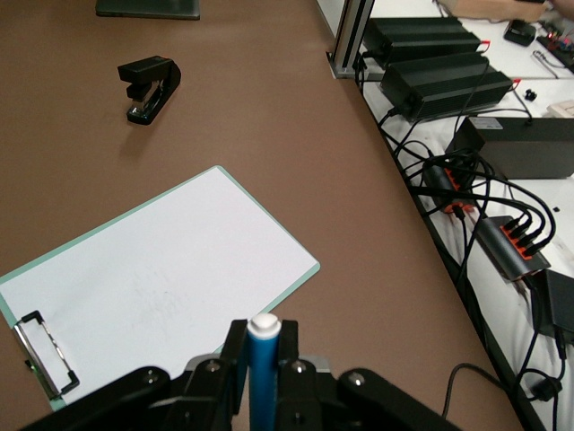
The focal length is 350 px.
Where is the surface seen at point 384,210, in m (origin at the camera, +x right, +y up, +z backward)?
(0.142, 0.010, -0.520)

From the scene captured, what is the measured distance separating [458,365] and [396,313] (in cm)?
8.7

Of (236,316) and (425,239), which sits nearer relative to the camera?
(236,316)

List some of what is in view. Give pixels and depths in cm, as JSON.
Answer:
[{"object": "blue marker", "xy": [262, 367], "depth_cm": 14.2}, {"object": "clipboard", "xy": [153, 279], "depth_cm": 40.4}]

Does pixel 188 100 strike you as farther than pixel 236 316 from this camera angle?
Yes

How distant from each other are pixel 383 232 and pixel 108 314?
0.362m

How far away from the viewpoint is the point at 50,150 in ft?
1.628

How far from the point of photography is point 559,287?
1.488 feet

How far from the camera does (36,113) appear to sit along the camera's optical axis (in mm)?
534

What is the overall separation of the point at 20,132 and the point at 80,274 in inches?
10.67

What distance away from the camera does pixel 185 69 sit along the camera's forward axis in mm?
653

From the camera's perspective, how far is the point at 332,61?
73.1 cm

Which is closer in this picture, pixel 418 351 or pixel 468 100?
pixel 418 351

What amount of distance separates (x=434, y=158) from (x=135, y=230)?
17.70 inches

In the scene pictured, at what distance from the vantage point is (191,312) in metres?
0.388

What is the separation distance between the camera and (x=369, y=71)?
74.5 centimetres

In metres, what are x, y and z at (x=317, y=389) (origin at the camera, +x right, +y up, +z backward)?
(0.009, -0.053, -0.107)

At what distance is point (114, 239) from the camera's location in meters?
0.428
